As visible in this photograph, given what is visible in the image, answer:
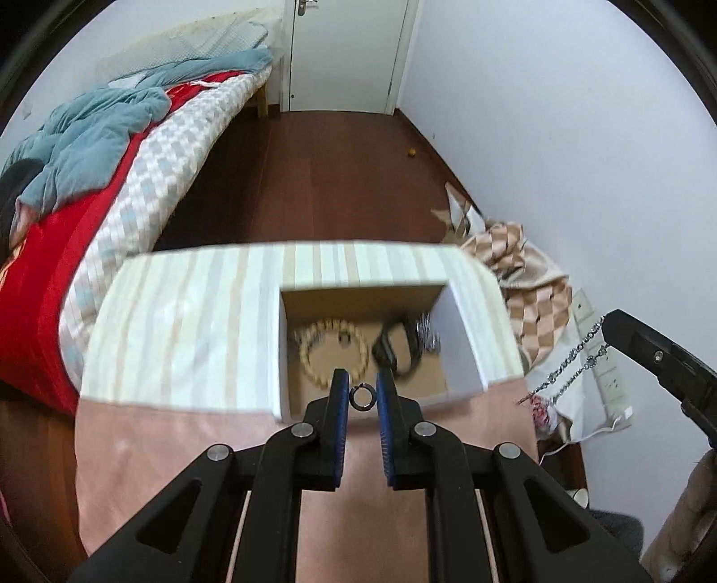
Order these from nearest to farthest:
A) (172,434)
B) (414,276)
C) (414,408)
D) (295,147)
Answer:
(414,408) → (172,434) → (414,276) → (295,147)

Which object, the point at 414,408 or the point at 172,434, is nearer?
the point at 414,408

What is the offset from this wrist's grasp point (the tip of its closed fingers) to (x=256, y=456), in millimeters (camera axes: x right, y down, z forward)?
(-32, 12, -60)

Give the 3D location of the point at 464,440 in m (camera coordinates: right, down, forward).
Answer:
(0.111, 0.146, 0.255)

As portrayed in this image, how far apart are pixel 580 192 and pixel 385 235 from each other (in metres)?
0.742

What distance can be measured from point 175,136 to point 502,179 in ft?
3.785

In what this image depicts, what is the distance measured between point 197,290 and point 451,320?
30.6cm

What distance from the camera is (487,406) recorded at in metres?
0.279

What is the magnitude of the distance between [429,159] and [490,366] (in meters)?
1.562

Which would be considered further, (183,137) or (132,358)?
(183,137)

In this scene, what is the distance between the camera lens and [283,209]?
1062 mm

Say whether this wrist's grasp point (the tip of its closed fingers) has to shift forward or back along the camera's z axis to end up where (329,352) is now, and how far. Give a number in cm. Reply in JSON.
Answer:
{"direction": "forward", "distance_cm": 16.0}

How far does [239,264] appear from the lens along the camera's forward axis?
0.337m

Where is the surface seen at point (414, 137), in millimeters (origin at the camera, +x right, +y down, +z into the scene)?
(374, -1166, 1652)

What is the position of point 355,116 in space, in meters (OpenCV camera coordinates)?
(-0.046, -1.467, 1.789)

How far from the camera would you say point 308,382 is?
0.885ft

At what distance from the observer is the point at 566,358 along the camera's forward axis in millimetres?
626

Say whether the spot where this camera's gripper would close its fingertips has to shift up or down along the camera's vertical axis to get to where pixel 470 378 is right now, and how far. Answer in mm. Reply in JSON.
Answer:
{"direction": "down", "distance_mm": 36}

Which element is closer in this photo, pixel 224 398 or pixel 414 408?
pixel 414 408

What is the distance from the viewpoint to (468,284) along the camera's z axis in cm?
36.3

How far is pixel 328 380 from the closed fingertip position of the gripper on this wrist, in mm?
148

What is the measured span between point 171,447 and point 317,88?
230.1 cm

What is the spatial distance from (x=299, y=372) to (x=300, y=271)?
13.4 centimetres

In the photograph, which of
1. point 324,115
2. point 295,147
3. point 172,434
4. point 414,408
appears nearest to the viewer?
point 414,408

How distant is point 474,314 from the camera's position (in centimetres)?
34.3

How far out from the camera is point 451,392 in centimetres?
27.9

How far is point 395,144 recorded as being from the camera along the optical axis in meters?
1.565
